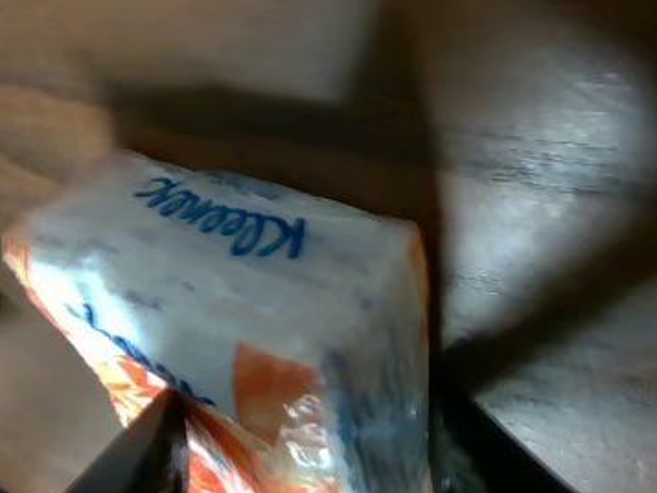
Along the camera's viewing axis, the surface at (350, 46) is 6 cm out.
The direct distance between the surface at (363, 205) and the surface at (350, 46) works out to 2 cm.
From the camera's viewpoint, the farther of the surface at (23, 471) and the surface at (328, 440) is the surface at (23, 471).
